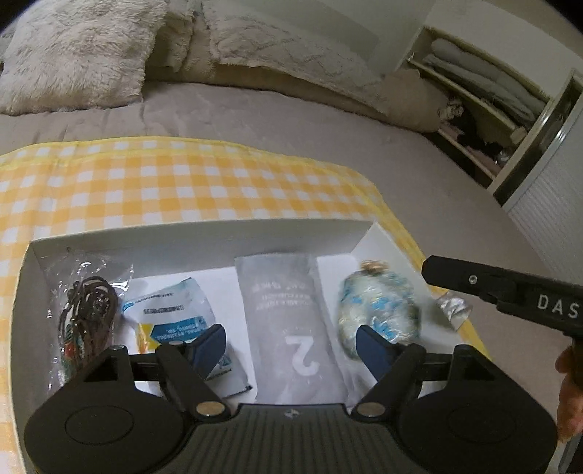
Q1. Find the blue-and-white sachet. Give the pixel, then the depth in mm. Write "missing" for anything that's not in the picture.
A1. (171, 317), 170 mm

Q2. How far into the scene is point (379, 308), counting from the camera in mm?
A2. 205

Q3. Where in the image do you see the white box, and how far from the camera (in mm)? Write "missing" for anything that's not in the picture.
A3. (189, 233), 187 mm

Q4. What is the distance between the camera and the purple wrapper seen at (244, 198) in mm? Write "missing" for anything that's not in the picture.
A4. missing

